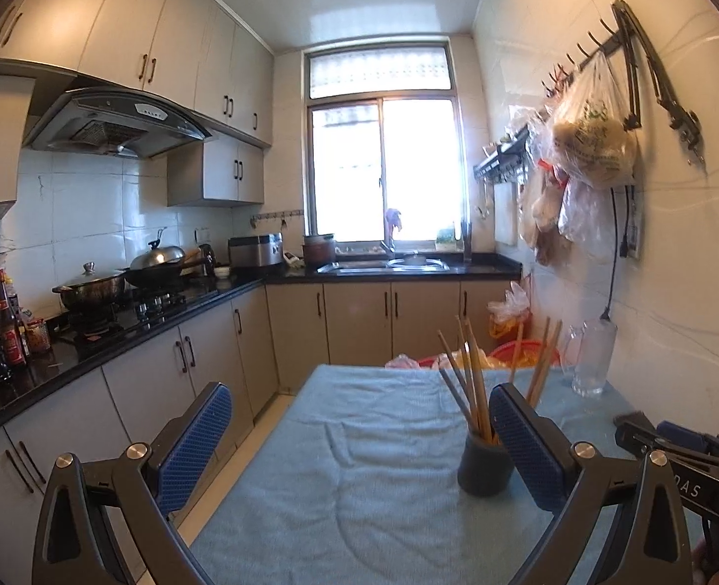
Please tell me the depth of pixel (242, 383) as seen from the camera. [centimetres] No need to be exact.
143 centimetres.

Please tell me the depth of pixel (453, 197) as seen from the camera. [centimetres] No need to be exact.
203 centimetres.

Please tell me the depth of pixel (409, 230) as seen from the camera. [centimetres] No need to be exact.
214 centimetres.

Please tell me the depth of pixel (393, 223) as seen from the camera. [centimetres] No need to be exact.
185 centimetres.

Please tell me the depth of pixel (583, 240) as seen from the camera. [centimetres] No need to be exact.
67 centimetres.

